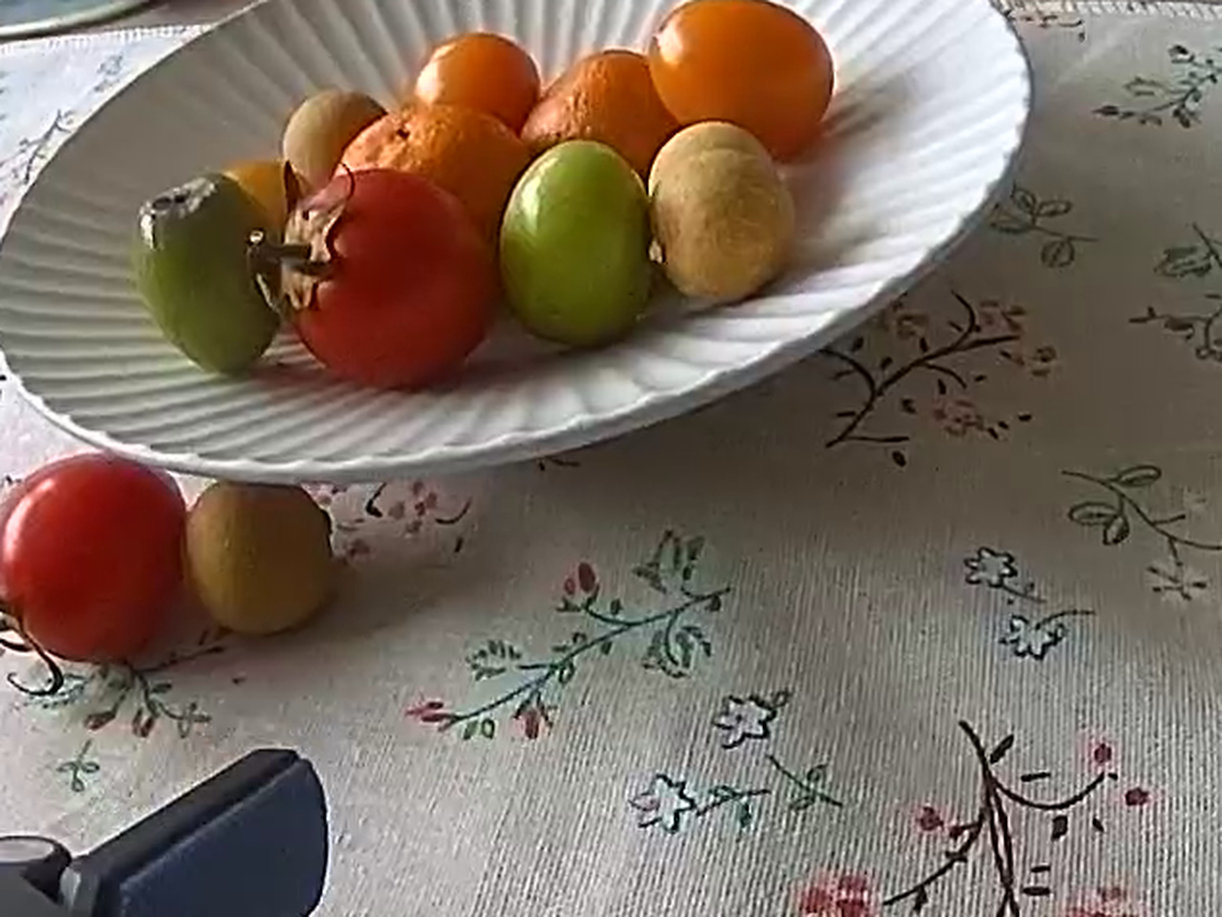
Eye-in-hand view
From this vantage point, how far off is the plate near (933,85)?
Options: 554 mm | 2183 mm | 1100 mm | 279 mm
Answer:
279 mm
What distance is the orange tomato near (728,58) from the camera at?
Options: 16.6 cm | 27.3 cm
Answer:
27.3 cm
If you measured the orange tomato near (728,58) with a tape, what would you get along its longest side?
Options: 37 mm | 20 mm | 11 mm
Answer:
37 mm
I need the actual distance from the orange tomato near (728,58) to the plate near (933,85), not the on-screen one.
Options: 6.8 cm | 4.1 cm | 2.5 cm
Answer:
4.1 cm
